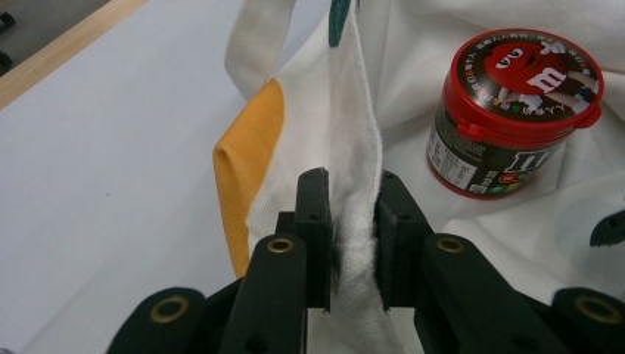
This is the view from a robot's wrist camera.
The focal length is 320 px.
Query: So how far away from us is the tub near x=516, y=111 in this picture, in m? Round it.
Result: 0.14 m.
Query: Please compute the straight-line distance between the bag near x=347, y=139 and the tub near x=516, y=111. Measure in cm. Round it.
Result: 8 cm.
